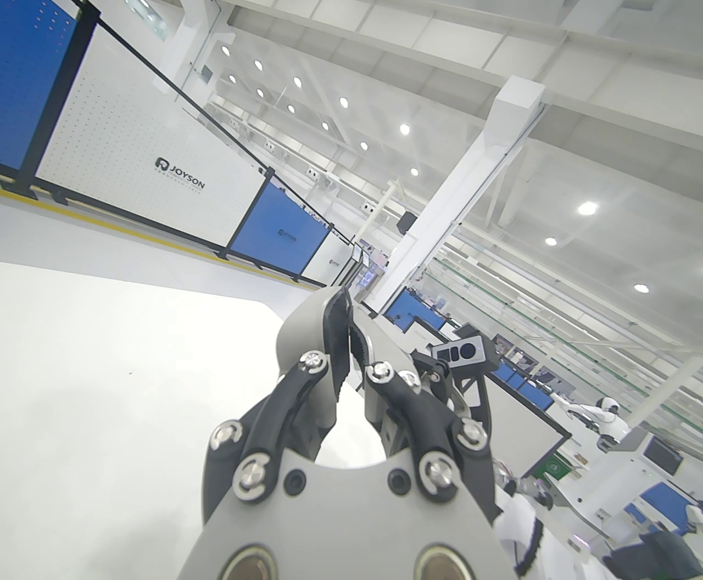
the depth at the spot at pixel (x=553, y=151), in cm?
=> approx. 261.4 cm
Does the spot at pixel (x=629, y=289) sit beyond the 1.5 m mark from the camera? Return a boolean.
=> true
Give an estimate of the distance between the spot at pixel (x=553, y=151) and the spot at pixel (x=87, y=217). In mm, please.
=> approx. 4275 mm
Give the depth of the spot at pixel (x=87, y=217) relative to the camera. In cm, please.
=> approx. 174.3 cm
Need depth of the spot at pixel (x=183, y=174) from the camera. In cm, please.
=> approx. 195.2 cm
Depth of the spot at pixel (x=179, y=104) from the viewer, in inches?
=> approx. 66.6 in
